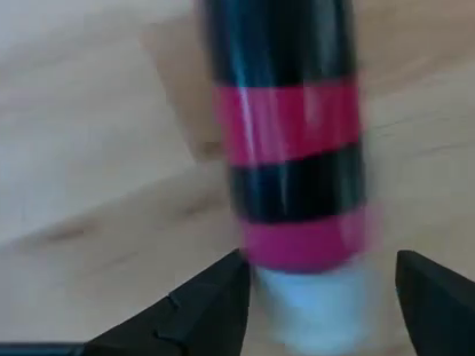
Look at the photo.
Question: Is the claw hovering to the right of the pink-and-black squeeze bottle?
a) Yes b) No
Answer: a

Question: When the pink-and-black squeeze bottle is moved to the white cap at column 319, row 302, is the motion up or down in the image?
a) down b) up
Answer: a

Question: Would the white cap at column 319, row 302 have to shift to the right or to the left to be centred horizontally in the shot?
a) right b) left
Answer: b

